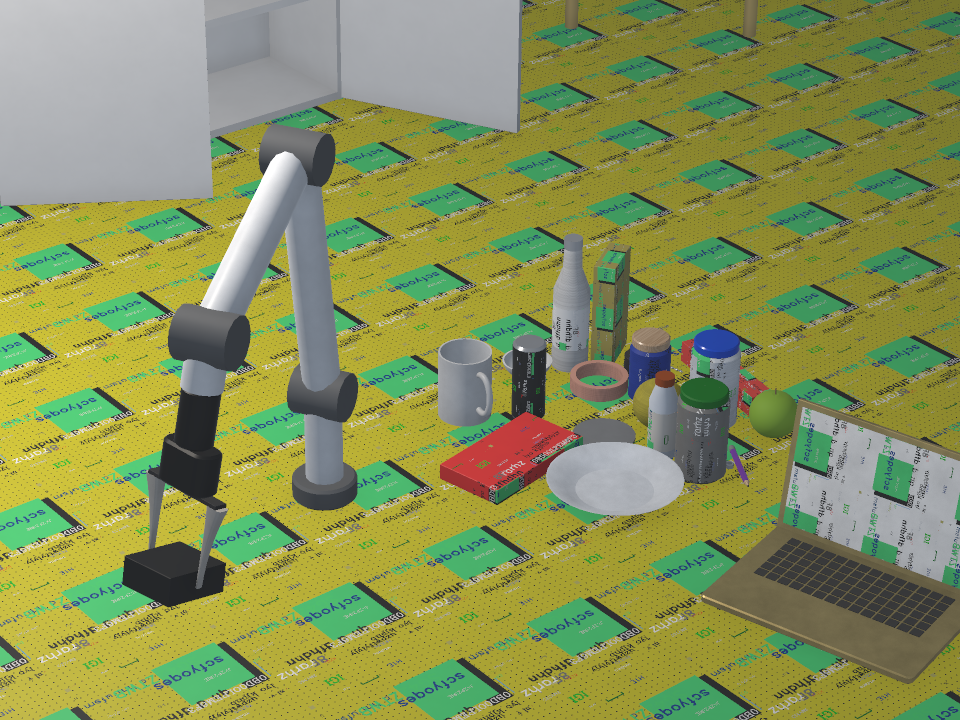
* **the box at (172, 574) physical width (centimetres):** 13
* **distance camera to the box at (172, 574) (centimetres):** 331
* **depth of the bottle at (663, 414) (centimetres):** 386
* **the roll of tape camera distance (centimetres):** 412
